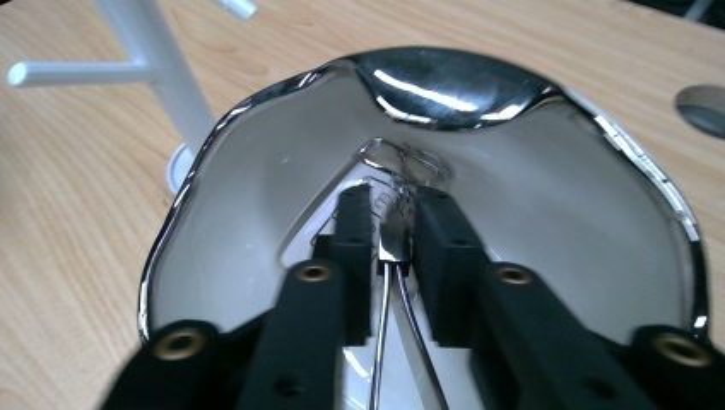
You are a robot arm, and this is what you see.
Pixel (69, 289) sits 0.191 metres from the camera.
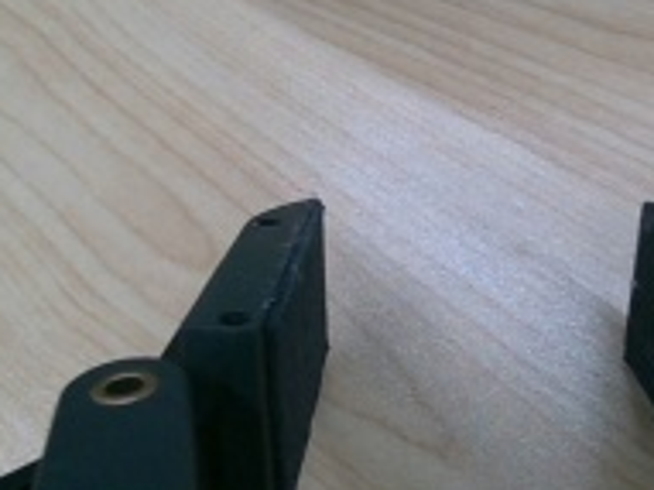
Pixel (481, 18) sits 0.142 metres from the camera.
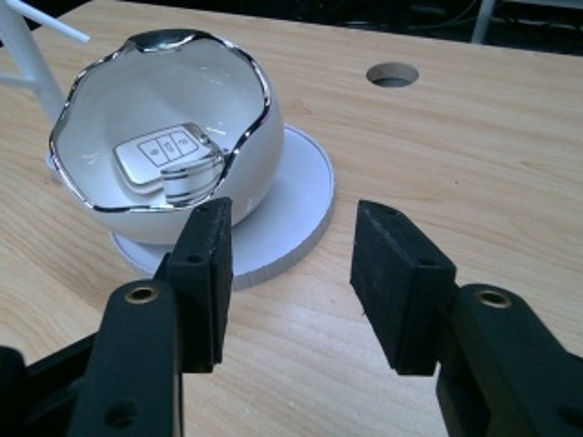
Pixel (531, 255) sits 0.250 metres from the camera.
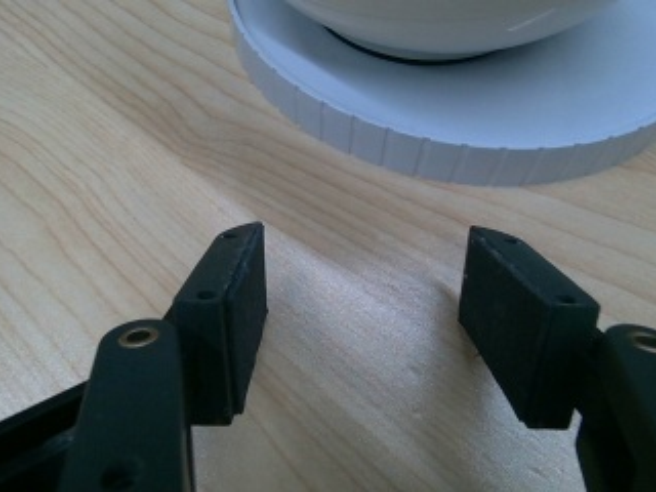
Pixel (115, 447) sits 0.047 metres from the camera.
